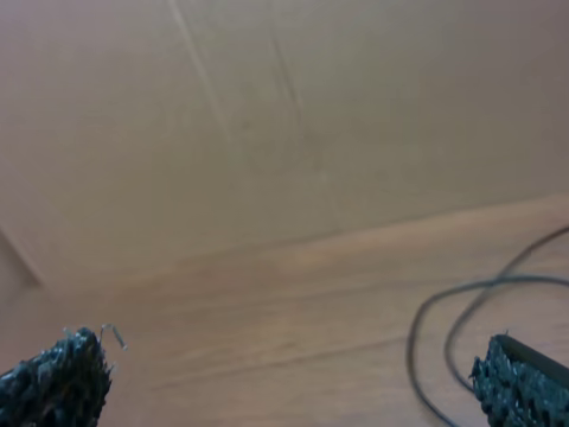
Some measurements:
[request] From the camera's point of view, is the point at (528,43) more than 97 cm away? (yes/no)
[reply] no
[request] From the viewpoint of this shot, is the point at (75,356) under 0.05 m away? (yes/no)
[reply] no
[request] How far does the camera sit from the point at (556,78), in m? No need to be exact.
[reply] 0.50 m
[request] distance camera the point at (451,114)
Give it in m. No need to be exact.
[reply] 0.56 m
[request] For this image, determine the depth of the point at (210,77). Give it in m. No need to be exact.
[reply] 0.63 m
